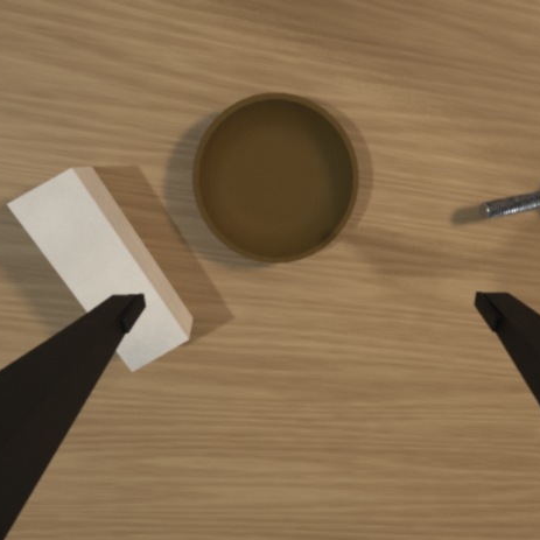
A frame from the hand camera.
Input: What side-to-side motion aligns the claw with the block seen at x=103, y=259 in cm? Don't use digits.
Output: left by nine centimetres
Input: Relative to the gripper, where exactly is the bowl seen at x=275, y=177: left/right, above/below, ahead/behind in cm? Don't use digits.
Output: left by two centimetres, up by one centimetre, forward by thirteen centimetres
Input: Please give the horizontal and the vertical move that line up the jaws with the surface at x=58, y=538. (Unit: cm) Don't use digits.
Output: left by fifteen centimetres, down by twenty centimetres
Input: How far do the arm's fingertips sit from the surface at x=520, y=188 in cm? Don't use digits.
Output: twenty centimetres
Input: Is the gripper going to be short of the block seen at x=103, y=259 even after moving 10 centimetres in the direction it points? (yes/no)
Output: no
